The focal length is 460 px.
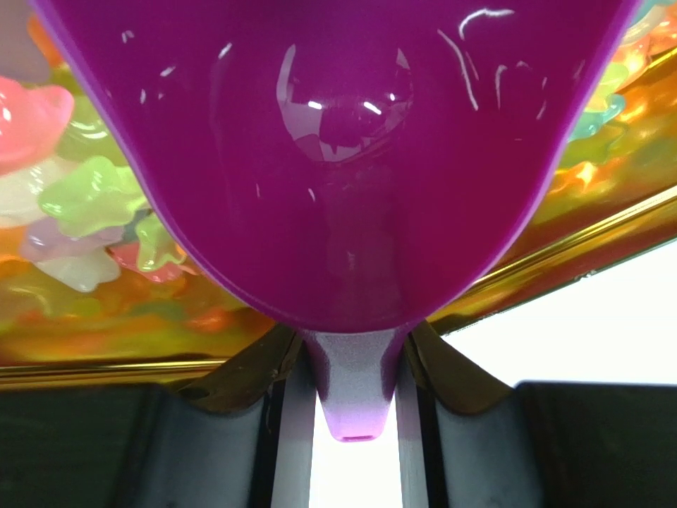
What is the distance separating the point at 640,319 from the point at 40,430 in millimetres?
341

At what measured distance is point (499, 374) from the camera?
0.368 metres

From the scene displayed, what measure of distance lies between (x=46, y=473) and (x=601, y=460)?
4.0cm

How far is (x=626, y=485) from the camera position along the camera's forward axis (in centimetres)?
3.1

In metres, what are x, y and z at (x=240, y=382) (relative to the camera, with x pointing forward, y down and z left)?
(0.081, 0.023, 0.017)

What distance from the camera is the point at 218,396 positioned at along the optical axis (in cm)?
7.6

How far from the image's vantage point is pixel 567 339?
0.327 m

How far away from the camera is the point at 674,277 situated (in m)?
0.276

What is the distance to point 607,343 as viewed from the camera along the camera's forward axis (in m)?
0.306

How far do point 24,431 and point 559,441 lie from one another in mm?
40

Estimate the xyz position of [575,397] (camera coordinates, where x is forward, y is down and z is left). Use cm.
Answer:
(3.4, 1.1, -1.8)

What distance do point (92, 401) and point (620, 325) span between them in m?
0.341

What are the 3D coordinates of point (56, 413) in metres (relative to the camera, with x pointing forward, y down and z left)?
(0.035, 0.012, 0.021)

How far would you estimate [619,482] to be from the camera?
0.102 feet

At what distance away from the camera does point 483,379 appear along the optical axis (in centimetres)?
8.0

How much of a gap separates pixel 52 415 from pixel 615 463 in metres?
0.042

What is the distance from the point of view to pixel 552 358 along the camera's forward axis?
1.101 feet
